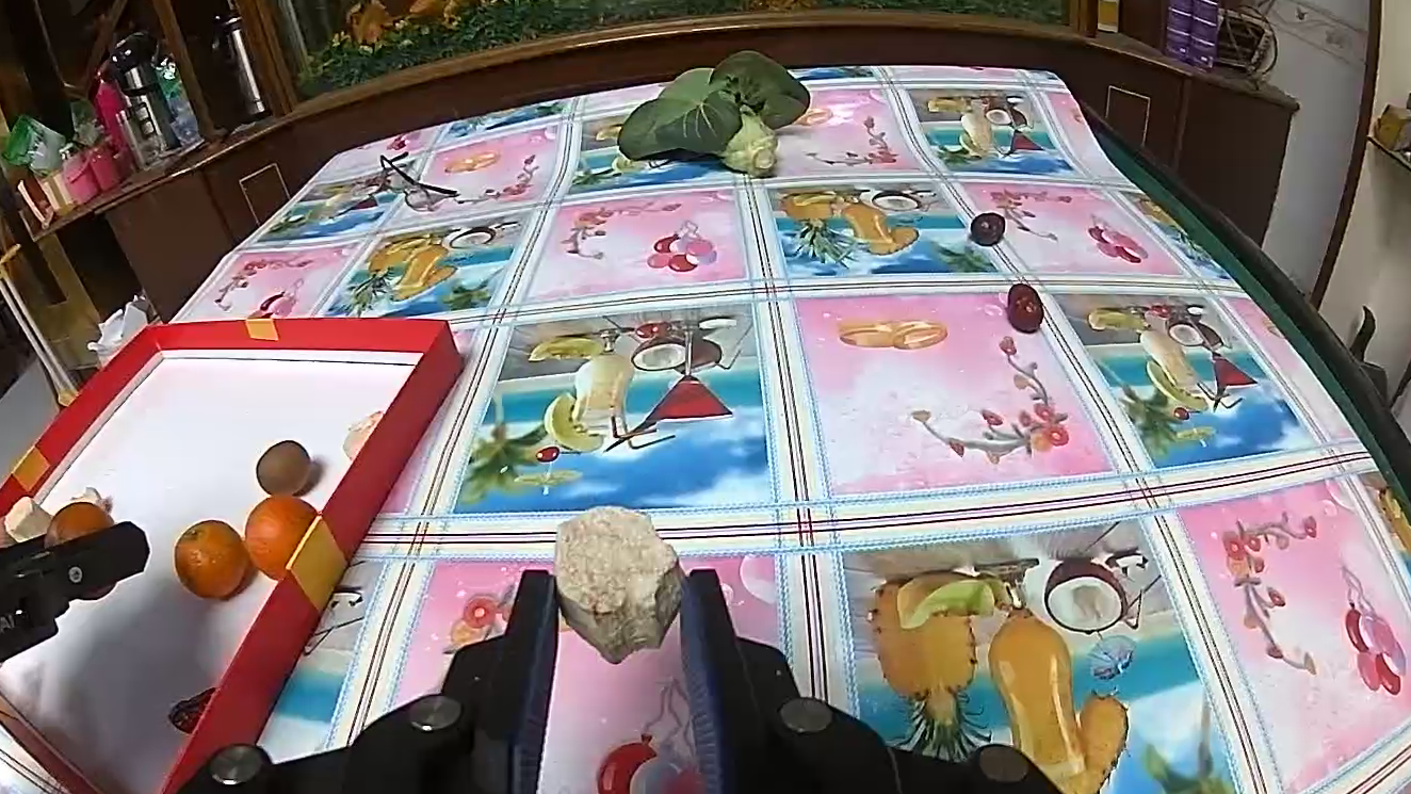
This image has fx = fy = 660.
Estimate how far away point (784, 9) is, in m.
1.033
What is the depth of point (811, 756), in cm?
6.8
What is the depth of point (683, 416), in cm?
26.0
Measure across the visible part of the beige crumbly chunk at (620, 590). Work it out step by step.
Real span ~ 2.9 cm
Edges: (590, 509), (644, 651)
Apparent span = sqrt((644 - 590)**2 + (651 - 509)**2) = 152 px
